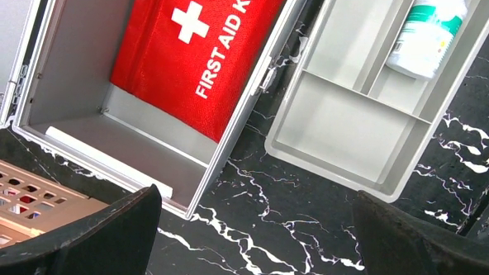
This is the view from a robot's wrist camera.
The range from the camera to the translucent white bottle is 27 centimetres.
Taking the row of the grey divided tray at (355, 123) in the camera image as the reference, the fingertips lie below it.
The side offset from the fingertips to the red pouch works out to 5 centimetres left.
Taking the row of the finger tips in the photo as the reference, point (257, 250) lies below it.
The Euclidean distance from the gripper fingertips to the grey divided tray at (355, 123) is 22 centimetres.
